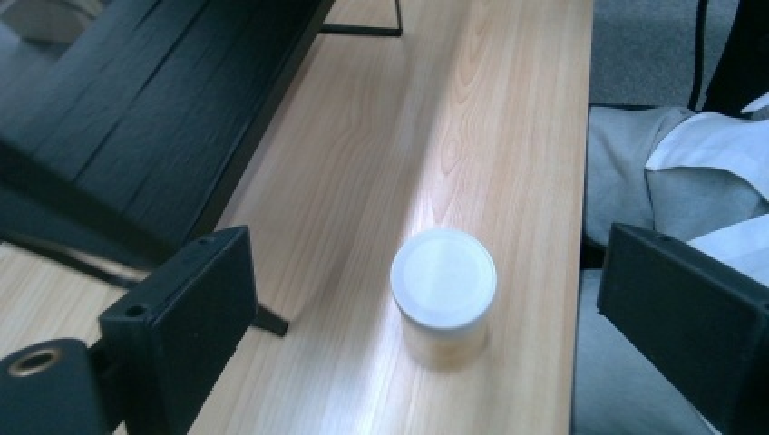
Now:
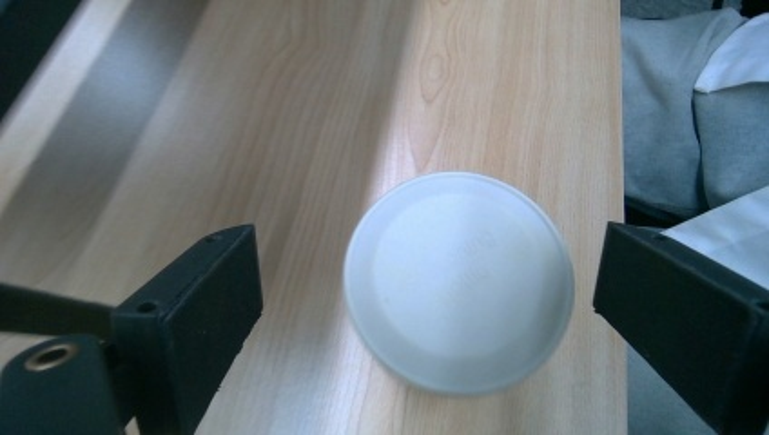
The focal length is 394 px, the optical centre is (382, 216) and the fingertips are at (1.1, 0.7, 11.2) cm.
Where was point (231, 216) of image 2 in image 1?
[307, 248]
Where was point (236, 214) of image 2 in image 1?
[310, 247]
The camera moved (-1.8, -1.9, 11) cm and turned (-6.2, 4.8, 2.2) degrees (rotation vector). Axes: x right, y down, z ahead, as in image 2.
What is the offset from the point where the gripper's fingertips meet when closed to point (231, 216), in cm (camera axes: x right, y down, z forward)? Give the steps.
Same point in image 1: (307, 248)
Lens distortion: too large to triangulate
Depth by eye ≈ 25.0 cm
Right of the camera = (x - centre x) * depth / focal length = (231 - 382) * 25.0 / 394 = -9.6 cm
Down from the camera = (y - centre y) * depth / focal length = (216 - 216) * 25.0 / 394 = 0.0 cm
Offset = (right, down, depth) - fingertips = (-9.6, 0.0, 25.0) - (1.1, 0.7, 11.2) = (-10.7, -0.7, 13.8) cm
Between the fingers? no
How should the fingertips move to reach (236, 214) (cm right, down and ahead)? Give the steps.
Same point in image 1: (310, 247)
Lens distortion: too large to triangulate
Depth by eye ≈ 25.0 cm
Right of the camera = (x - centre x) * depth / focal length = (236 - 382) * 25.0 / 394 = -9.3 cm
Down from the camera = (y - centre y) * depth / focal length = (214 - 216) * 25.0 / 394 = -0.1 cm
Offset = (right, down, depth) - fingertips = (-9.3, -0.1, 25.0) - (1.1, 0.7, 11.2) = (-10.4, -0.8, 13.8) cm
Between the fingers? no
